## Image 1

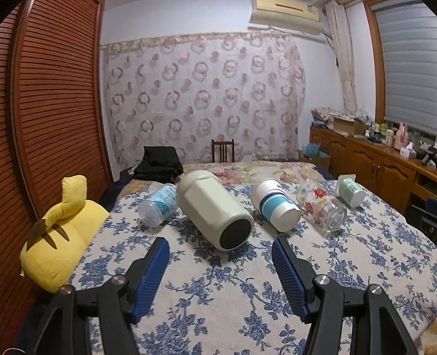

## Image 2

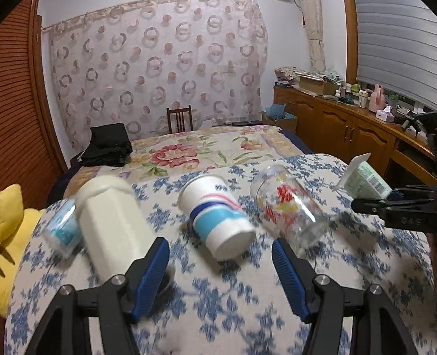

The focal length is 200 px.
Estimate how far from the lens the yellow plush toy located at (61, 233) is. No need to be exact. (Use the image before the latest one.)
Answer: Roughly 43 centimetres
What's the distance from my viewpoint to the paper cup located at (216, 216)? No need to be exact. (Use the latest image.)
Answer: Roughly 19 centimetres
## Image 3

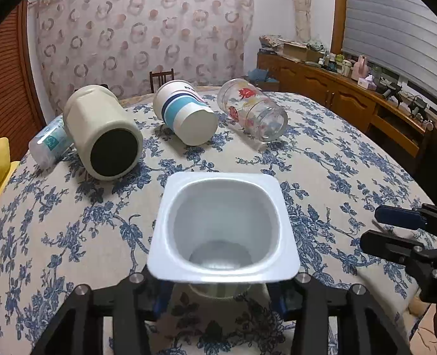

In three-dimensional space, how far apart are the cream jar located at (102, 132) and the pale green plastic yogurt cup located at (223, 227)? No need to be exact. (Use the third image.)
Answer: Roughly 13 centimetres
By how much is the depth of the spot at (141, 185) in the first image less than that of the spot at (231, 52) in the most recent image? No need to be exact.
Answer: 68 centimetres
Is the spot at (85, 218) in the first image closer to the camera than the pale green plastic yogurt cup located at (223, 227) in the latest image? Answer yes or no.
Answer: No
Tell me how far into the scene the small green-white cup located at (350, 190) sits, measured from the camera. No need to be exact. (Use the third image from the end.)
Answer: Roughly 36 centimetres
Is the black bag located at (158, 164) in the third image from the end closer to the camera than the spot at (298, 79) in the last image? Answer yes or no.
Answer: Yes
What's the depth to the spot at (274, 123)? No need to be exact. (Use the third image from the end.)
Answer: Roughly 209 centimetres
